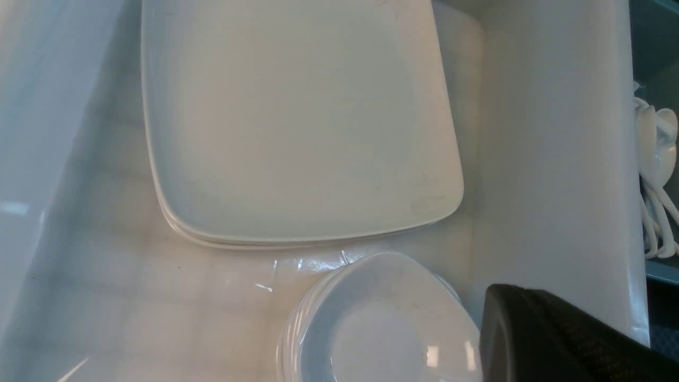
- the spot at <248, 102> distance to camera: 360 mm
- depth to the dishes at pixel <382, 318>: 339 mm
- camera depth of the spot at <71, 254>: 320 mm
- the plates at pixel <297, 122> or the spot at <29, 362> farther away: the plates at pixel <297, 122>
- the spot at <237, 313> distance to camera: 351 mm
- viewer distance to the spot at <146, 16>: 339 mm
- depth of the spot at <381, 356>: 330 mm
